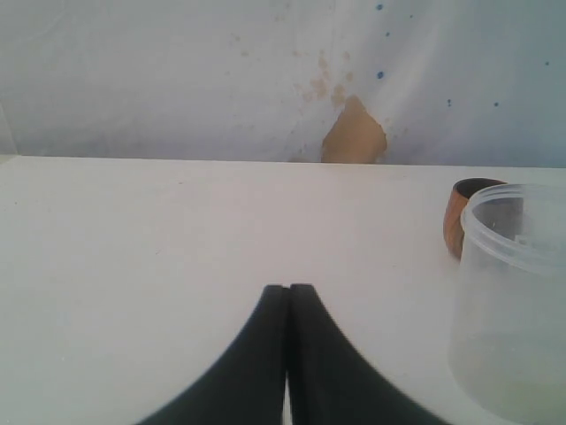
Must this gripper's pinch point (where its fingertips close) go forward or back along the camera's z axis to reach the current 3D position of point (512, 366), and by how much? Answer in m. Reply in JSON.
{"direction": "forward", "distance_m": 0.180}

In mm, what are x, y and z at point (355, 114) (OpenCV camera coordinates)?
(128, -136, 752)

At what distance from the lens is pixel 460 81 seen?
70.8cm

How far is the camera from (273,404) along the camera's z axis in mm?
65

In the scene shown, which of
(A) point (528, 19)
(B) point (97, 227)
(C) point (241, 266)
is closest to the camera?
(C) point (241, 266)

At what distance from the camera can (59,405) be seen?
322 mm

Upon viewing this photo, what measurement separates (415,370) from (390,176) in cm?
39.4

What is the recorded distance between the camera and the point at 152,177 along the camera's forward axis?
70.3 cm

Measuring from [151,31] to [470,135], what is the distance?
0.560 meters

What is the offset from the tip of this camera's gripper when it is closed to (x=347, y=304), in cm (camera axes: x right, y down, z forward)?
(6.0, 7.3, 29.6)

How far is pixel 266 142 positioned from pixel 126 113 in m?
0.259

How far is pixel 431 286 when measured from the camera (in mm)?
435

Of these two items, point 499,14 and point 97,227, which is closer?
point 97,227

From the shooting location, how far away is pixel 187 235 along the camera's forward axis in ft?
1.761

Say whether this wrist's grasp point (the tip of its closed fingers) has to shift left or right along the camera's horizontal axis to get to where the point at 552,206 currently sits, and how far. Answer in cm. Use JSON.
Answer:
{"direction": "right", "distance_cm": 19.3}

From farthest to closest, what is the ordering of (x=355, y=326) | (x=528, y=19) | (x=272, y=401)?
(x=528, y=19)
(x=355, y=326)
(x=272, y=401)

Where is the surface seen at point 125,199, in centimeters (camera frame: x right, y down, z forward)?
(-22.6, 0.9, 63.0)

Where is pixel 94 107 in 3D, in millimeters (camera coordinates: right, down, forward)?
(-338, -154, 791)

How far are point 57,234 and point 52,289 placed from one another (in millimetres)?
120

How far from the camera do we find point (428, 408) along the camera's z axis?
312mm

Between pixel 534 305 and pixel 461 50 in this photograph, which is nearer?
pixel 534 305

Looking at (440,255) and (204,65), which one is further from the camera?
(204,65)

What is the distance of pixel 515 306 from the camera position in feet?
0.875

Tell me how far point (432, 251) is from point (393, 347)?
16.2cm

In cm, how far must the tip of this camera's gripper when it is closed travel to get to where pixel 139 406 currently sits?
25.7

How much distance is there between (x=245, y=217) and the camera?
577 millimetres

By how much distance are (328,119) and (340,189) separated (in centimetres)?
16.6
